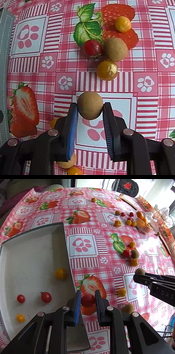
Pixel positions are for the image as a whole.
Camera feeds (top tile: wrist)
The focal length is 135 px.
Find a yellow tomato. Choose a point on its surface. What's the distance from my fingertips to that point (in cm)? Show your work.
Where the fingertips would meet: pixel (90, 110), depth ~ 12.9 cm
Yellow tomato: pixel (107, 70), depth ~ 13.9 cm
Forward = object depth - fingertip depth = 13.9 - 12.9 = 1.0 cm
Right of the fingertips ~ 1.7 cm
Down from the fingertips ~ -4.0 cm
Distance = sqrt(forward**2 + right**2 + down**2) = sqrt(1.0**2 + 1.7**2 + (-4.0)**2) = 4.5 cm
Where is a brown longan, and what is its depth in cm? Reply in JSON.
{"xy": [90, 105], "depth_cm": 11.1}
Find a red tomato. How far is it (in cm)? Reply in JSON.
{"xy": [92, 47], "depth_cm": 14.6}
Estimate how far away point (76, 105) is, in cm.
11.6
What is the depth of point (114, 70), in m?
0.140
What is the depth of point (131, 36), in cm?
15.7
